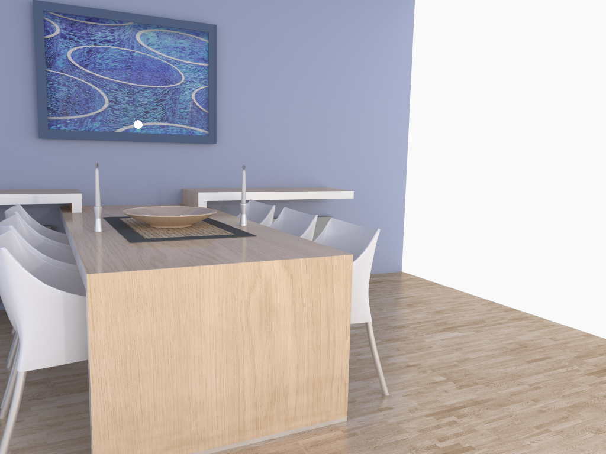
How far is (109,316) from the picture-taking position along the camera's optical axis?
1.73 meters

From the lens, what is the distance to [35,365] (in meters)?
1.79

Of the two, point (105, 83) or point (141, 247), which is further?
point (105, 83)

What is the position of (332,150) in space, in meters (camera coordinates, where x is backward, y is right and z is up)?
(-4.69, 0.27, 0.68)

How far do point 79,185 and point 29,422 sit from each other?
204cm

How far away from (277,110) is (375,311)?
1.85 metres

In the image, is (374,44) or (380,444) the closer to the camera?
(380,444)

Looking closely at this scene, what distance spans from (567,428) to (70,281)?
7.16 ft

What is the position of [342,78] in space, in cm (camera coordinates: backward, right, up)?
(-464, 35, 132)

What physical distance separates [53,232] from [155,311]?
177 centimetres

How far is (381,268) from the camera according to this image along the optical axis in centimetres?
510

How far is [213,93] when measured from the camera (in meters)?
4.07

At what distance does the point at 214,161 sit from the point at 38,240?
1.78 meters

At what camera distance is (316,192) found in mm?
4146

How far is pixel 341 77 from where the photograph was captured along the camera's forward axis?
182 inches

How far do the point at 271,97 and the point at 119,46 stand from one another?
1.24m

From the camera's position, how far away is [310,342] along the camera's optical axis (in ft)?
6.87

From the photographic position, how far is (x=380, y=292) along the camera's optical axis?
172 inches

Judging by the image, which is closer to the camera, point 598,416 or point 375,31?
point 598,416

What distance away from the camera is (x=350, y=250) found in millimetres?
2645

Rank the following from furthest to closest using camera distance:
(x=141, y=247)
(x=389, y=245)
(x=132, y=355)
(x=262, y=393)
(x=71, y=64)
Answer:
(x=389, y=245) > (x=71, y=64) > (x=141, y=247) > (x=262, y=393) > (x=132, y=355)

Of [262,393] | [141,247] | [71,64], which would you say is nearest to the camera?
[262,393]

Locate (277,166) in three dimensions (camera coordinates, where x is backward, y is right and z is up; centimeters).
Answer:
(-447, -21, 52)
